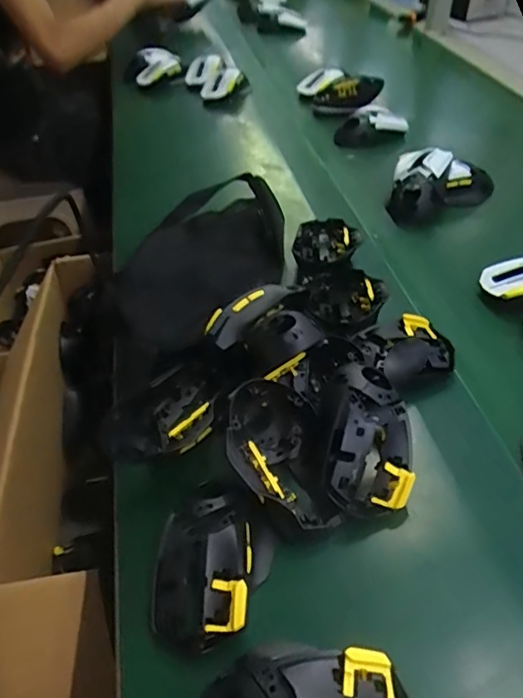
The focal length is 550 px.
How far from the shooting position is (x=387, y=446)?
1.275ft

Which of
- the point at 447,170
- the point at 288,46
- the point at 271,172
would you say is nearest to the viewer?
the point at 447,170

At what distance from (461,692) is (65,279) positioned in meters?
0.707

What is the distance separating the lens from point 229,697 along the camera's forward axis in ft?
1.002

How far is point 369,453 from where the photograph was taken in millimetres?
384

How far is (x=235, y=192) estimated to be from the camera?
2.009 ft

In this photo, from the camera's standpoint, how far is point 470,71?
47.35 inches

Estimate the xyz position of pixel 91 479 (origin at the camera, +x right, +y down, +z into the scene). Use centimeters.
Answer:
(-21.6, 16.6, 70.6)

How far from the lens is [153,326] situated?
1.546 feet

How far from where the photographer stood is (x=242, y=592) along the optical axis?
1.104 feet

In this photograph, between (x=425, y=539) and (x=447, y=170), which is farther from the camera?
(x=447, y=170)

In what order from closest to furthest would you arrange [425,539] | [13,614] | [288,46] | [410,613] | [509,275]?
[410,613]
[425,539]
[13,614]
[509,275]
[288,46]

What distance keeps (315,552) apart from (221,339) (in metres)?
0.183

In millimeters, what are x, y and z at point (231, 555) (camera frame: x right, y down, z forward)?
(-19, 129, 348)

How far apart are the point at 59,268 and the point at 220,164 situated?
27.9 cm

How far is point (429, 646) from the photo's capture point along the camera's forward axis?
33.4cm

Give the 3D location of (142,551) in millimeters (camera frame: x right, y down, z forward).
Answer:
(-91, 154, 422)

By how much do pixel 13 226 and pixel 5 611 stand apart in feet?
3.060

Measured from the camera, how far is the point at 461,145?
1.329 m

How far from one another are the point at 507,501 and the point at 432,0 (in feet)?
3.596

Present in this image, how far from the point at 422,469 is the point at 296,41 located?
1167mm

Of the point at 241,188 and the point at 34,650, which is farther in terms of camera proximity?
the point at 241,188

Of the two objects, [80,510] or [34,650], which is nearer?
[34,650]
